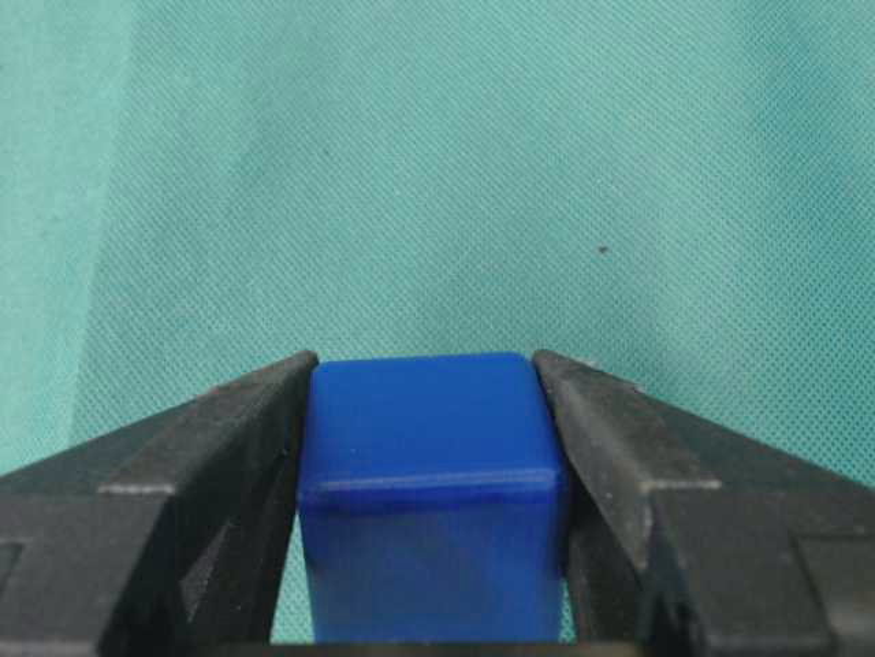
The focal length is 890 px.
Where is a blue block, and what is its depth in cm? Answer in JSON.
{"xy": [431, 453], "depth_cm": 12.6}
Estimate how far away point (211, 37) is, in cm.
22.8
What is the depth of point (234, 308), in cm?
20.5
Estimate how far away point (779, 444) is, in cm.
19.0
